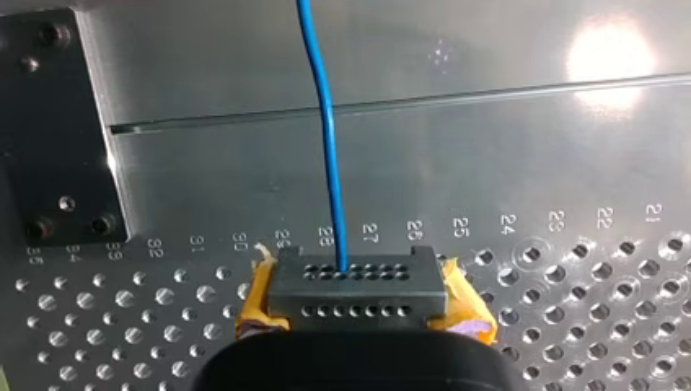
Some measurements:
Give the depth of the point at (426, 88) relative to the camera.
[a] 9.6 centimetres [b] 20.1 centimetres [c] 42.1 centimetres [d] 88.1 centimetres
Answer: [b] 20.1 centimetres
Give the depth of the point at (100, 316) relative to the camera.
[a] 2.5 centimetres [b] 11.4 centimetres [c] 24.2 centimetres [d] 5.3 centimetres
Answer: [c] 24.2 centimetres
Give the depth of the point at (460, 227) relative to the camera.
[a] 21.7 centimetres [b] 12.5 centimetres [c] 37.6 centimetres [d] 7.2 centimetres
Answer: [a] 21.7 centimetres
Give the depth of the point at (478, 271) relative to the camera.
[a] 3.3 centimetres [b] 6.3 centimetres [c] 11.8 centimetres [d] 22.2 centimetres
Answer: [d] 22.2 centimetres
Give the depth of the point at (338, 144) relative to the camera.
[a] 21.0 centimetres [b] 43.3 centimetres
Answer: [a] 21.0 centimetres
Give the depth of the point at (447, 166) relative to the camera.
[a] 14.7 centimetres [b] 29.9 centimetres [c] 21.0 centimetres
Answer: [c] 21.0 centimetres
